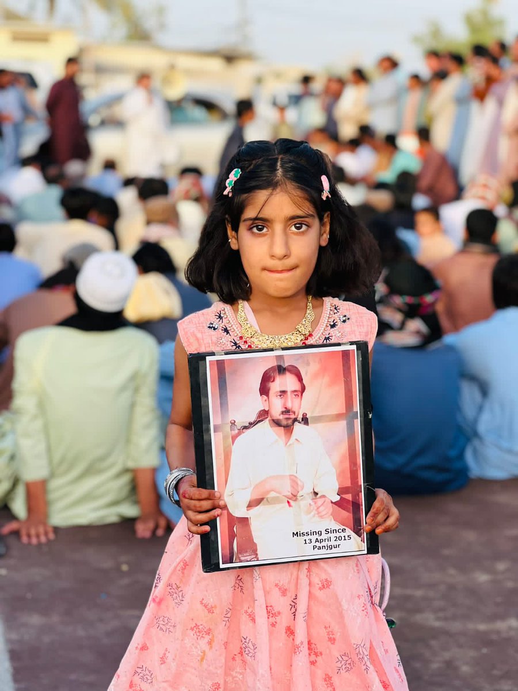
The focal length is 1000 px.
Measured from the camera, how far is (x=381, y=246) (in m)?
6.36

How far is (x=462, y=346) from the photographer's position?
213 inches

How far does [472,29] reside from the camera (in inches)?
2085

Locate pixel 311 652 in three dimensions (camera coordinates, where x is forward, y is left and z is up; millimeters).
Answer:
(2346, -122, -719)

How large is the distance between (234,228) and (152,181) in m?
6.81

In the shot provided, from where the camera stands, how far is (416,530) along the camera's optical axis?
4.71 meters

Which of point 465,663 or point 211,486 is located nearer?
point 211,486

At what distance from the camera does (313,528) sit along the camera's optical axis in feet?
7.13

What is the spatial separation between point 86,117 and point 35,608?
1348 cm

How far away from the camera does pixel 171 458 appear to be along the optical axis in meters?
2.46

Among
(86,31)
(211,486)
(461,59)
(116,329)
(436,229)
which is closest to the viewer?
(211,486)

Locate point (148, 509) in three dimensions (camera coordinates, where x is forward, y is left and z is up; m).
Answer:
(4.66, 0.52, -0.76)

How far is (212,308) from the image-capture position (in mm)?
2391

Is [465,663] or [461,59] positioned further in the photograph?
[461,59]

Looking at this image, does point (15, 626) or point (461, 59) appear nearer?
point (15, 626)

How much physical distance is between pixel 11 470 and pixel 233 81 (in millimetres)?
21624

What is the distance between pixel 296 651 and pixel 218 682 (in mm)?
210

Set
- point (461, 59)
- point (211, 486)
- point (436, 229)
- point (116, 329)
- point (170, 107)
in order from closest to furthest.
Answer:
point (211, 486)
point (116, 329)
point (436, 229)
point (461, 59)
point (170, 107)

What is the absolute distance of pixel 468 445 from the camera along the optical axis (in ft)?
18.3

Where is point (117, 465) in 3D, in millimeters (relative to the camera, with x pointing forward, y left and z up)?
(4773, 674, -572)

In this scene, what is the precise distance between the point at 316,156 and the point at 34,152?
43.2 feet

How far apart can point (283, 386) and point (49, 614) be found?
6.93 ft

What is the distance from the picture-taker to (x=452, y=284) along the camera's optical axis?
6.93 meters
